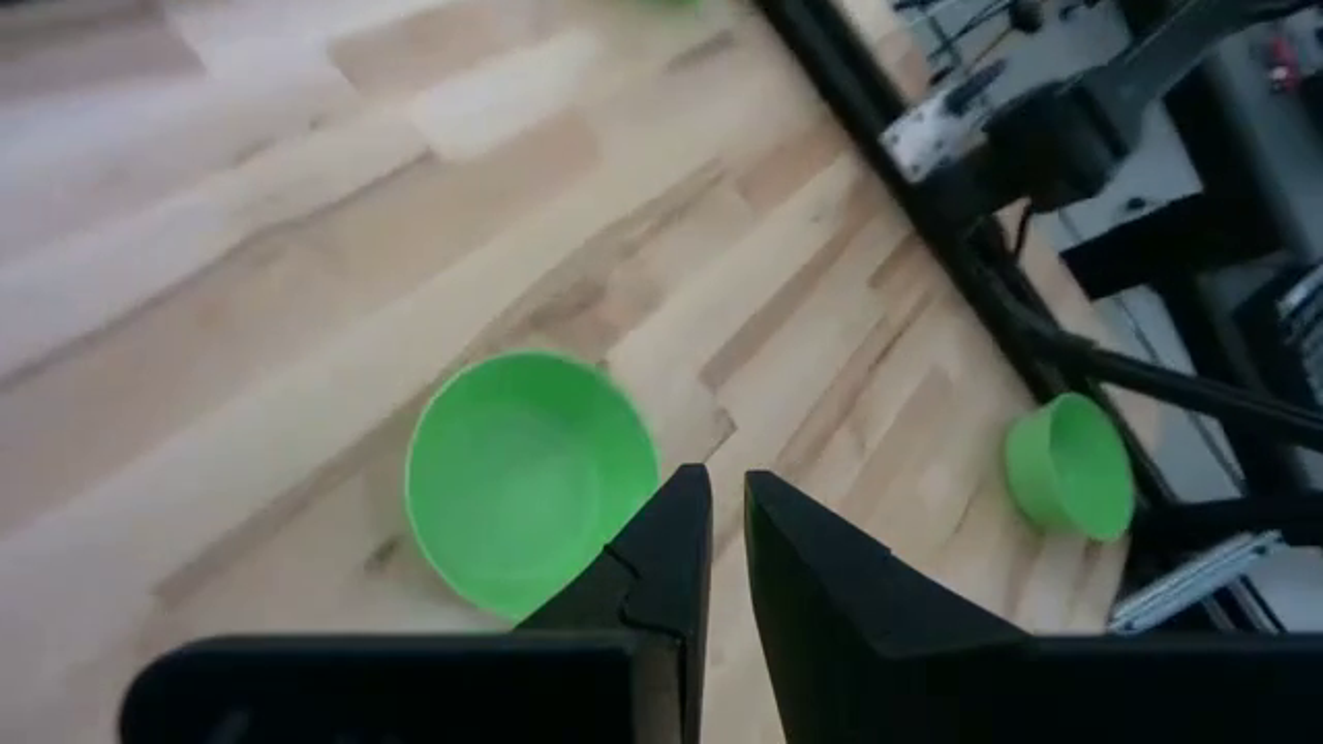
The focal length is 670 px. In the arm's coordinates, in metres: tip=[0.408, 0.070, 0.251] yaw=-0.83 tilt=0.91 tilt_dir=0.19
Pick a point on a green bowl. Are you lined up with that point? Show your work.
Green bowl: at (526, 480)
Going straight down, the gripper lands at: (385, 593)
Offset right in the picture ≈ 0.060 m
Offset up in the picture ≈ 0.059 m
Picture right, in the arm's axes = (cos(yaw), sin(yaw)) = (cos(-0.83), sin(-0.83)) = (0.675, -0.738)
Picture up, in the arm's axes = (-sin(yaw), cos(yaw)) = (0.738, 0.675)
Move = offset right × picture right + offset up × picture up = 0.060 × (0.675, -0.738) + 0.059 × (0.738, 0.675) = (0.084, -0.004) m
Goal = tip + move = (0.408, 0.070) + (0.084, -0.004) = (0.492, 0.066) m
Distance to move = √(0.084² + (-0.004)²) = 0.084 m
Lined up (within 0.02 m)? 0.084 ≥ 0.02, so no
